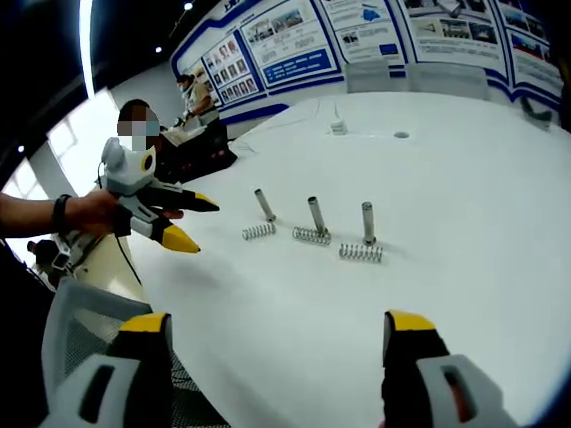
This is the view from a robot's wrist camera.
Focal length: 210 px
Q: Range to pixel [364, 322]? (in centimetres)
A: 17.1 cm.
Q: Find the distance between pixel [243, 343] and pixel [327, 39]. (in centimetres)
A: 247.8 cm.
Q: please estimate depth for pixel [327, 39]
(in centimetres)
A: 160.9 cm.
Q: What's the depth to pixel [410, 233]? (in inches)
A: 9.0 in.
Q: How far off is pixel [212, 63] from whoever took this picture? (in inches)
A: 107.3 in.
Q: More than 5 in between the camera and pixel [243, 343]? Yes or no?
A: Yes.
